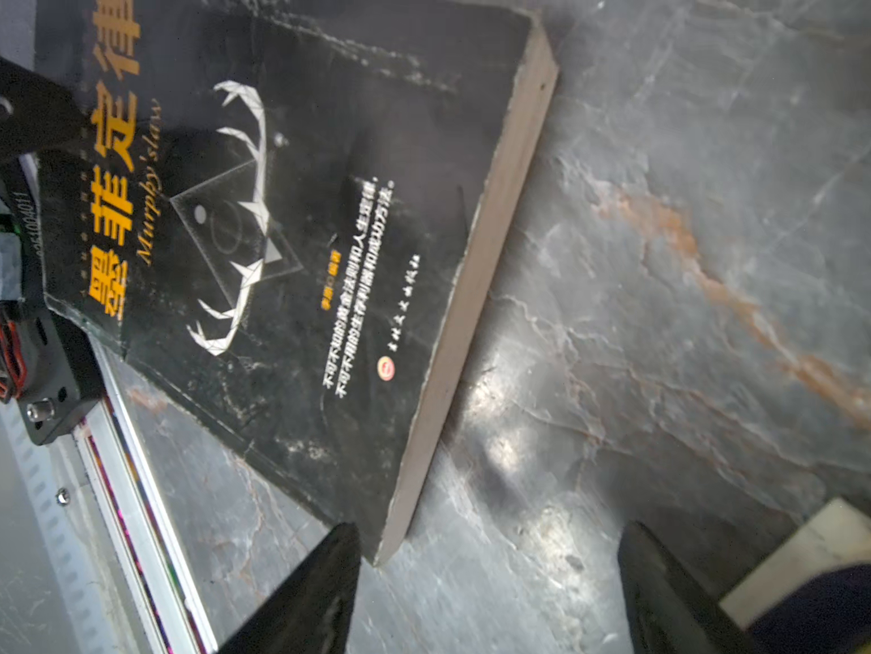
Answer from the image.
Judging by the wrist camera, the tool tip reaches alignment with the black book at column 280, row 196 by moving up.
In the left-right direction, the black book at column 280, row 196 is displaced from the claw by 6.5 cm left.
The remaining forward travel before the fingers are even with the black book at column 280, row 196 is 6.7 cm.
